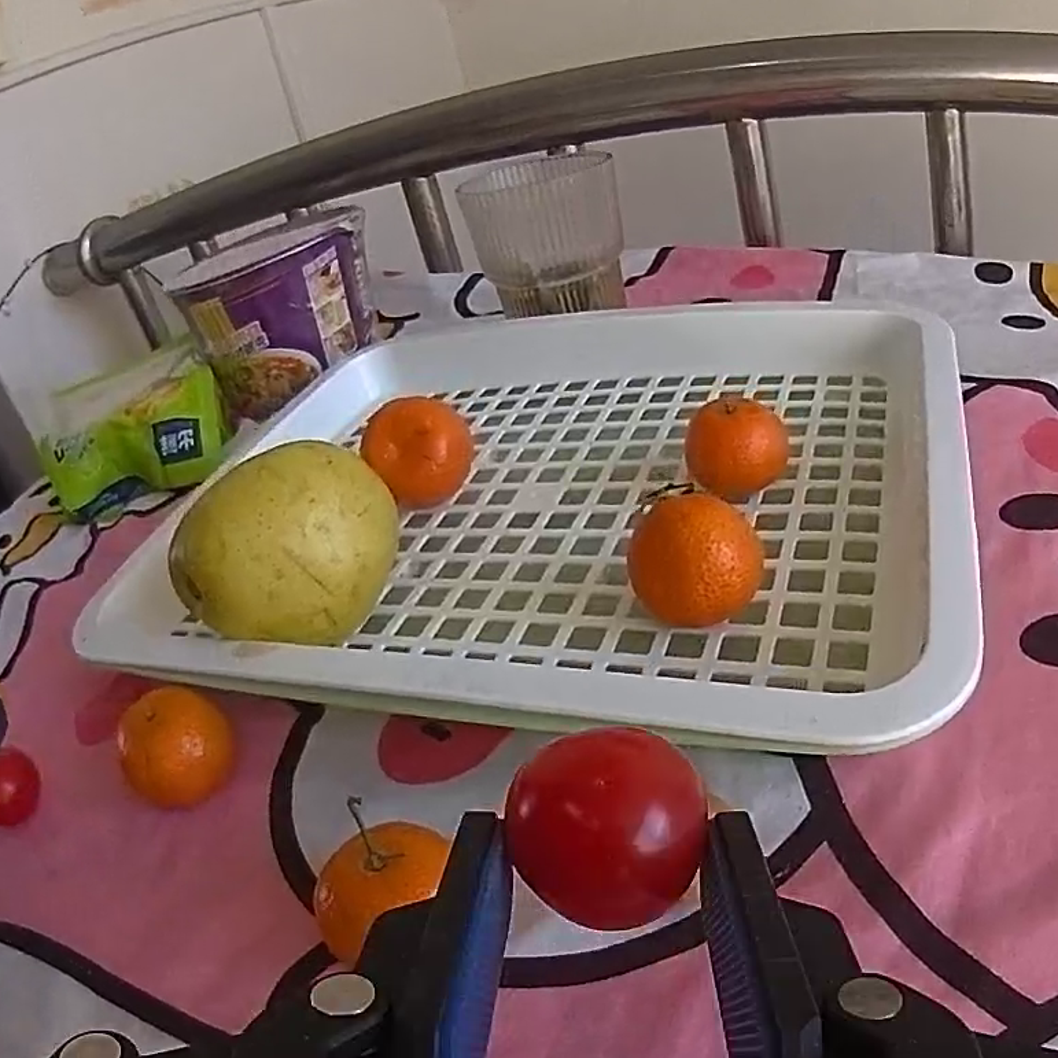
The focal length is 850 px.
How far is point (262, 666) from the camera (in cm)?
23.7
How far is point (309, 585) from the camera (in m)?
0.242
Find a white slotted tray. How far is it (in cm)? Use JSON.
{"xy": [507, 616], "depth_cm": 27.3}
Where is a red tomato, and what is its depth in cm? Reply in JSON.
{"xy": [605, 821], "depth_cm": 11.1}
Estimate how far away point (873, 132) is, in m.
1.297
